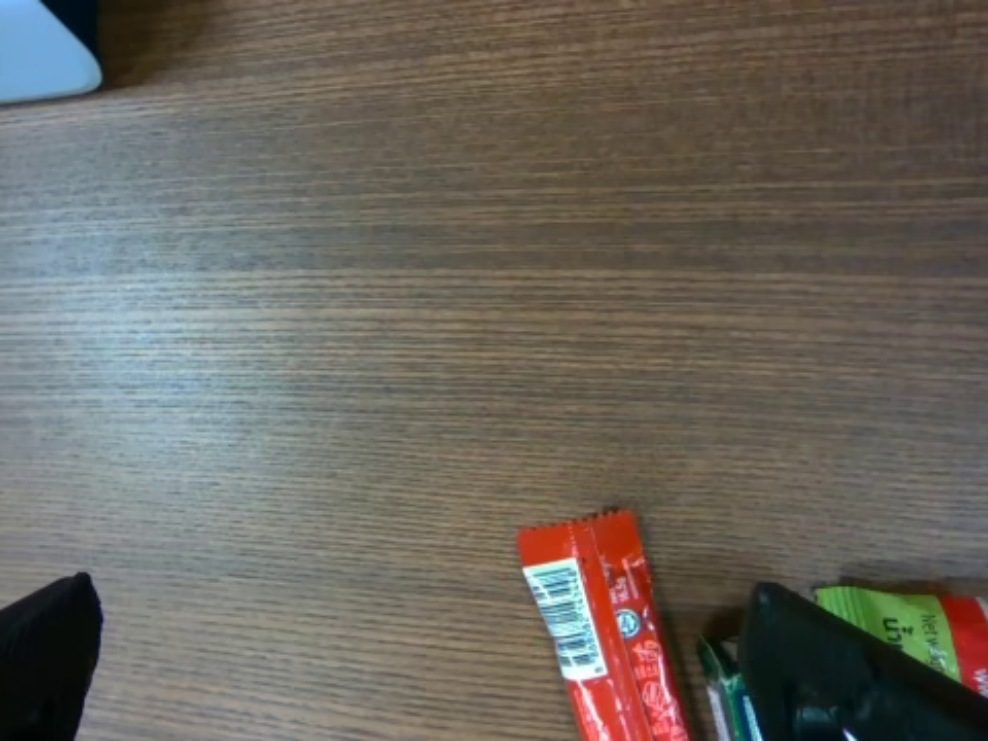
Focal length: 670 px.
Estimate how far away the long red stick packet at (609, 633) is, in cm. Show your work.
Real span ≈ 3.0 cm
Edge pixels: (554, 647), (658, 622)
Span in the image = √((658 − 554)² + (647 − 622)²) = 107 px
Depth = focal length × real span / span in the image = 670 × 3.0 / 107 = 18.8 cm
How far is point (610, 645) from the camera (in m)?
0.185
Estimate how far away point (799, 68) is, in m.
0.186
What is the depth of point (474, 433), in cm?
20.3
